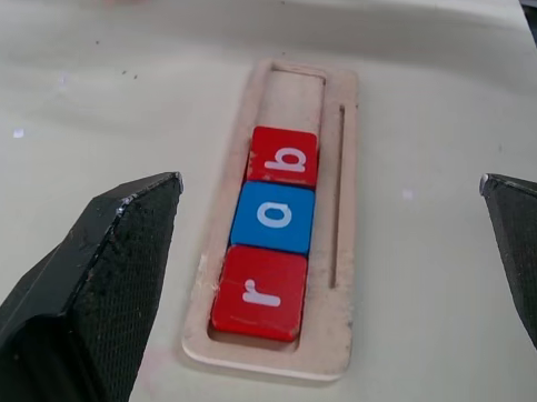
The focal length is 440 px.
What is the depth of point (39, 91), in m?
0.22
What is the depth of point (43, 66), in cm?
22.8
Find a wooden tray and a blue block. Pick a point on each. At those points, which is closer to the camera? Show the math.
Wooden tray: at (290, 97), depth ≈ 23.6 cm
Blue block: at (274, 215), depth ≈ 18.1 cm
Comparison: 18.1 < 23.6
Closer to the camera: blue block
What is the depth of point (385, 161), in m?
0.22
